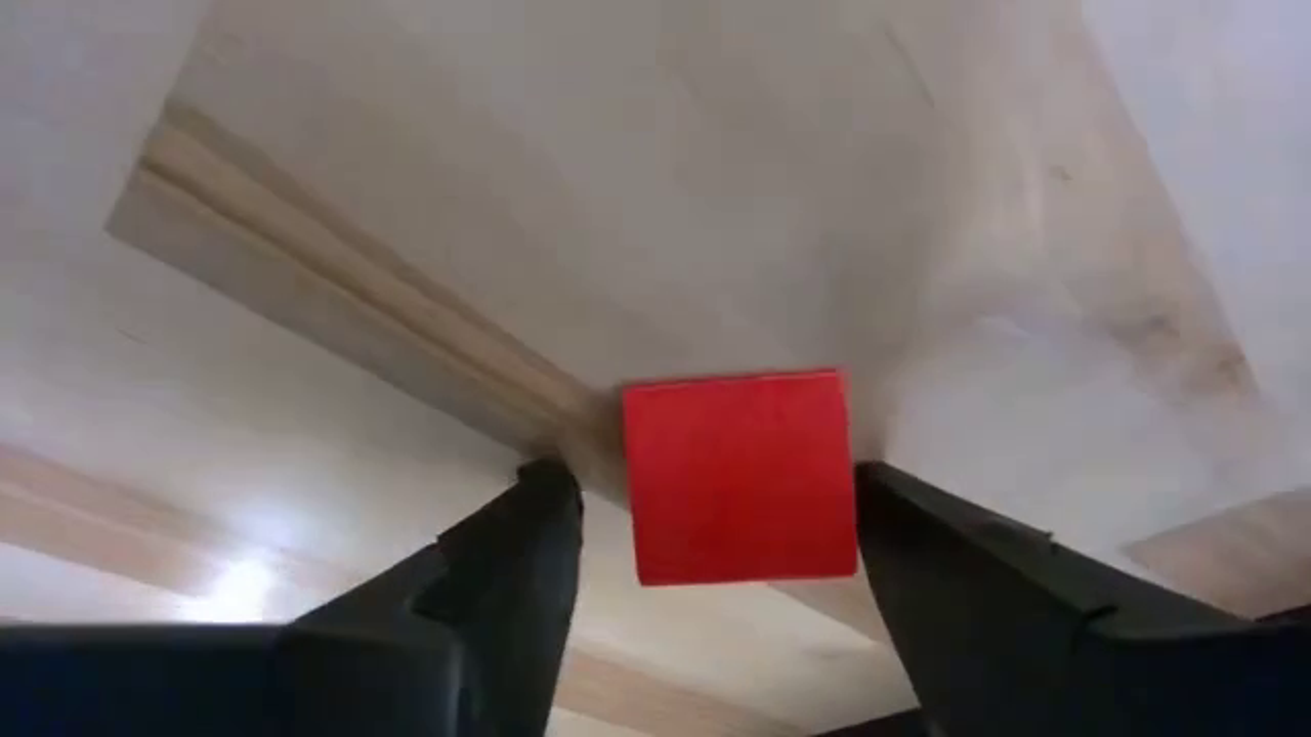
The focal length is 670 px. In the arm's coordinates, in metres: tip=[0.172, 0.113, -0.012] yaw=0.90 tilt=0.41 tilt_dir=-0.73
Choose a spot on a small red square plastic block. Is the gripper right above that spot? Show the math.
Small red square plastic block: at (738, 475)
Where the gripper would land: (728, 485)
Gap right in the picture ≈ 0.000 m
Gap up in the picture ≈ 0.016 m
Picture right, in the arm's axes = (cos(yaw), sin(yaw)) = (cos(0.90), sin(0.90)) = (0.622, 0.783)
Picture up, in the arm's axes = (-sin(yaw), cos(yaw)) = (-0.783, 0.622)
Move = gap right × picture right + gap up × picture up = 0.000 × (0.622, 0.783) + 0.016 × (-0.783, 0.622) = (-0.013, 0.010) m
Goal = tip + move = (0.172, 0.113) + (-0.013, 0.010) = (0.159, 0.123) m
Length of the move = √((-0.013)² + 0.010²) = 0.016 m
Lined up (within 0.02 m)? 0.016 < 0.02, so yes
